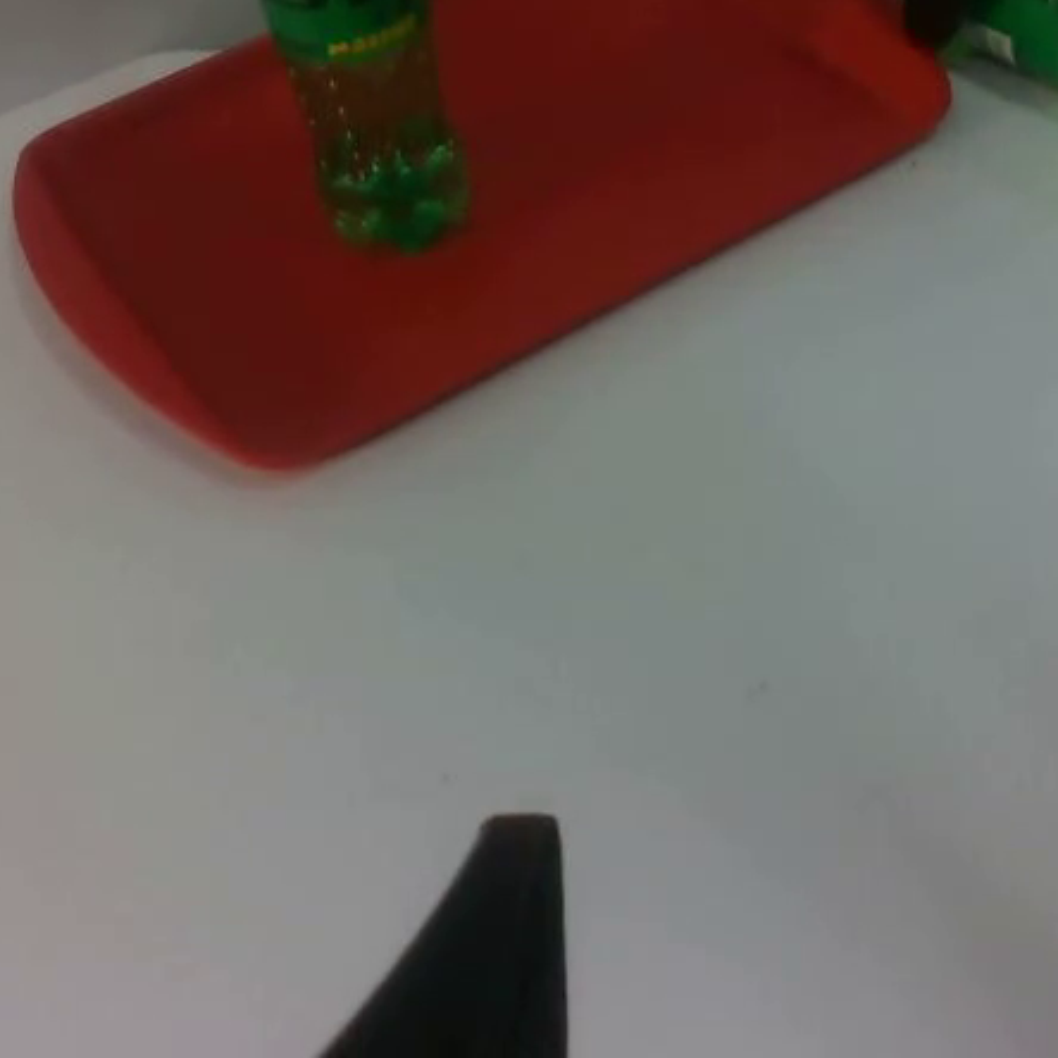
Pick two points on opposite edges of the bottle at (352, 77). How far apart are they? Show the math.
Physical span ≈ 5.4 cm
Opposite edges: (294, 89), (434, 61)
Span in the image = √((434 − 294)² + (89 − 61)²) = 143 px
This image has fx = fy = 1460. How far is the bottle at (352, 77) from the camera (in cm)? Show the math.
Distance from the camera = focal length × physical span ÷ span in the image = 1460 × 5.4 ÷ 143 = 55.1 cm
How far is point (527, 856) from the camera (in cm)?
10.7
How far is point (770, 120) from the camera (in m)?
0.64
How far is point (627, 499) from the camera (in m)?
0.52
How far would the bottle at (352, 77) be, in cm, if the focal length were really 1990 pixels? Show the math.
Distance from the camera = focal length × physical span ÷ span in the image = 1990 × 5.4 ÷ 143 = 75.1 cm
